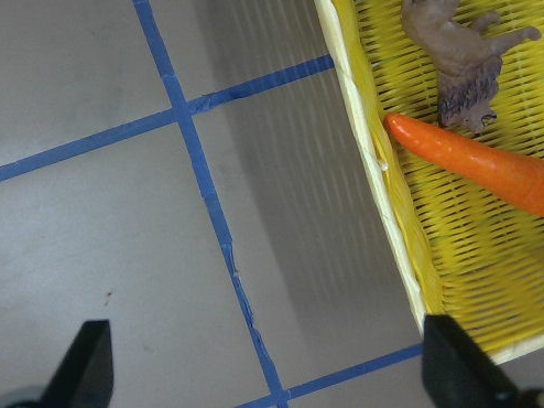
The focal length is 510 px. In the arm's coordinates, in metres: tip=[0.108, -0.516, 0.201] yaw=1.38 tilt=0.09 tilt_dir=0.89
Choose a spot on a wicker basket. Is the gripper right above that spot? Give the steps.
Wicker basket: at (479, 261)
Where the gripper would land: (223, 188)
Offset right in the picture ≈ 0.184 m
Offset up in the picture ≈ -0.062 m
Picture right, in the arm's axes = (cos(yaw), sin(yaw)) = (cos(1.38), sin(1.38)) = (0.190, 0.982)
Picture up, in the arm's axes = (-sin(yaw), cos(yaw)) = (-0.982, 0.190)
Move = offset right × picture right + offset up × picture up = 0.184 × (0.190, 0.982) + (-0.062) × (-0.982, 0.190) = (0.096, 0.169) m
Goal = tip + move = (0.108, -0.516) + (0.096, 0.169) = (0.204, -0.347) m
Length of the move = √(0.096² + 0.169²) = 0.194 m
Lined up (within 0.02 m)? 0.194 ≥ 0.02, so no
